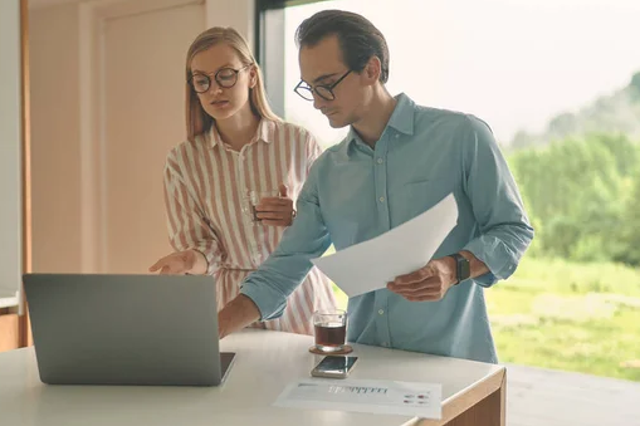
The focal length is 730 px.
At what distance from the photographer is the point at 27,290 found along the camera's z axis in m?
1.33

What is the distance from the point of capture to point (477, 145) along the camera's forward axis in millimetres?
1729

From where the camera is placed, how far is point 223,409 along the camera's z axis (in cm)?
123

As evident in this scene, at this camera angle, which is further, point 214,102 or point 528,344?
point 528,344

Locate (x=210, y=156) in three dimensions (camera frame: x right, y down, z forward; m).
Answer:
(-0.34, -0.18, 2.26)

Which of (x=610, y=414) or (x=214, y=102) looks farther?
(x=610, y=414)

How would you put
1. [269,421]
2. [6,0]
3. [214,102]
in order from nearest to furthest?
[269,421], [214,102], [6,0]

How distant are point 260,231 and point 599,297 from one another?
2.46m

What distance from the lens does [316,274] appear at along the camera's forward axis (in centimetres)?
226

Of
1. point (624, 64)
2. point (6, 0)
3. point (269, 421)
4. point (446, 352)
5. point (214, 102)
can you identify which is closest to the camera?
point (269, 421)

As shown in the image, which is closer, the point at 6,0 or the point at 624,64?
the point at 6,0

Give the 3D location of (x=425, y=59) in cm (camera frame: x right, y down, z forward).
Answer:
(55, -80, 382)

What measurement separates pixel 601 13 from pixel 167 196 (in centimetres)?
253

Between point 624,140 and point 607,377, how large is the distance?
4.77 feet

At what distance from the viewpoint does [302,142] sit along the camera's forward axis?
88.7 inches

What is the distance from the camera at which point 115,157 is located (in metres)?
4.24

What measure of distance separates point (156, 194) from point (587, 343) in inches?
99.7

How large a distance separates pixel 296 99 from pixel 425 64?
27.6 inches

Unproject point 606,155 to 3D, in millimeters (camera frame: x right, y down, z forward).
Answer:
(1493, -301, 3837)

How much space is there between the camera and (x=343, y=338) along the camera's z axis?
163cm

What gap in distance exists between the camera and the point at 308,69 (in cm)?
181

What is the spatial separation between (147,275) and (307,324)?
95 cm

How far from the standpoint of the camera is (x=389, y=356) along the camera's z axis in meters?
1.62
